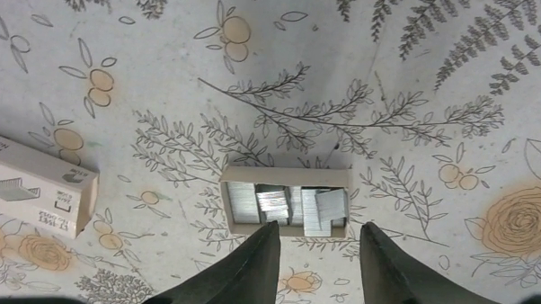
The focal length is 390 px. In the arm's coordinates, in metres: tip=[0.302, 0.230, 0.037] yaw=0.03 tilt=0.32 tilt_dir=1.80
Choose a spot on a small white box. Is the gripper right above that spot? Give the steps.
Small white box: at (13, 180)
Spot straight below the gripper: (322, 200)
Gap right in the image ≈ -0.134 m
Gap up in the image ≈ 0.008 m
Image right, in the arm's axes = (cos(yaw), sin(yaw)) = (cos(0.03), sin(0.03)) = (1.000, 0.030)
Image up, in the arm's axes = (-sin(yaw), cos(yaw)) = (-0.030, 1.000)
Move = gap right * image right + gap up * image up = -0.134 * (1.000, 0.030) + 0.008 * (-0.030, 1.000) = (-0.134, 0.004) m
New position = tip + move = (0.302, 0.230) + (-0.134, 0.004) = (0.168, 0.234) m
Distance to move = sqrt((-0.134)^2 + 0.004^2) = 0.134 m
Lined up (within 0.02 m)? 0.134 >= 0.02, so no
